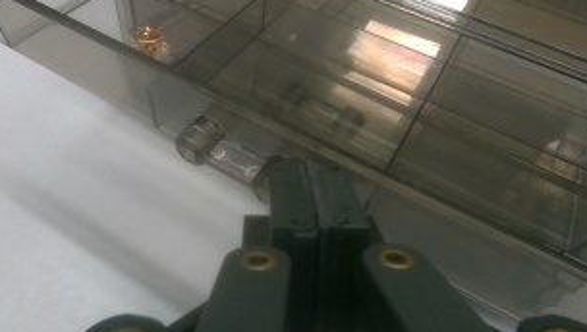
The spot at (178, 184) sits 20.9 cm from the camera.
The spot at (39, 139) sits 21.5 cm from the camera.
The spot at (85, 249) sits 18.1 cm from the camera.
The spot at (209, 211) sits 20.1 cm from the camera.
